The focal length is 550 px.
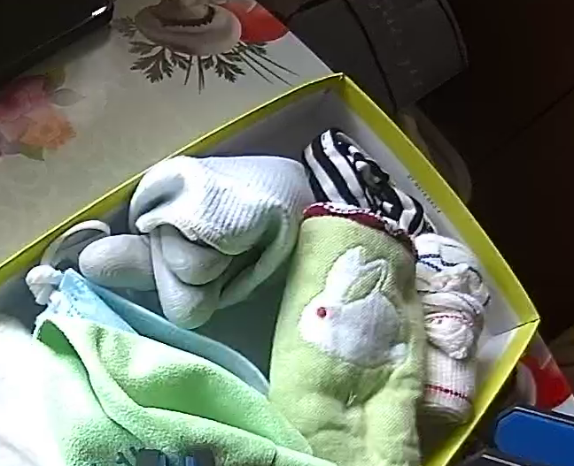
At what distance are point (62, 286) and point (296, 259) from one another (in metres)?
0.079

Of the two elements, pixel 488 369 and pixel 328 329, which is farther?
pixel 488 369

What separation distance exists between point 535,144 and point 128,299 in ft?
2.901

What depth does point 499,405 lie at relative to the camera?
0.845 feet

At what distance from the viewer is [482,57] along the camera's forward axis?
2.803ft

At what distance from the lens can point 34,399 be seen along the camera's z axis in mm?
145

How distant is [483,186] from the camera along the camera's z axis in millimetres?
993

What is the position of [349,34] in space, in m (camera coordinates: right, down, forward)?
(0.076, -0.219, 0.573)

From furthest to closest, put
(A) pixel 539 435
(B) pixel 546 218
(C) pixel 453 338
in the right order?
(B) pixel 546 218 → (C) pixel 453 338 → (A) pixel 539 435

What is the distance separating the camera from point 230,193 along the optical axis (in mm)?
171

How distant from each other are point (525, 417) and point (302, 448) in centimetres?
7.3

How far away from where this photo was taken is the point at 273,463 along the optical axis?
135mm

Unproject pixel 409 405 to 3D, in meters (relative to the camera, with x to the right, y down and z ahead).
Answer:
(0.043, 0.057, 0.177)

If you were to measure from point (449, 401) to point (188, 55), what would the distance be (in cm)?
20.6

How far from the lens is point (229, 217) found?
0.547ft

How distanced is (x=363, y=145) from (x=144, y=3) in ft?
0.465

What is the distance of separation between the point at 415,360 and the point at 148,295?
0.312ft

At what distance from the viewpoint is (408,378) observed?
181mm

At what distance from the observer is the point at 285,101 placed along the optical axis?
239 mm

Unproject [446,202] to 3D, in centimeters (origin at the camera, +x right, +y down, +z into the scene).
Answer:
(7.7, -1.6, 25.5)

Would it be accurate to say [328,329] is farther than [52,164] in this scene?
No

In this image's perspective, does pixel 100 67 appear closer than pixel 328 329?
No

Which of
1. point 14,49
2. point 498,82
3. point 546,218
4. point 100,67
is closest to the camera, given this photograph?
point 14,49
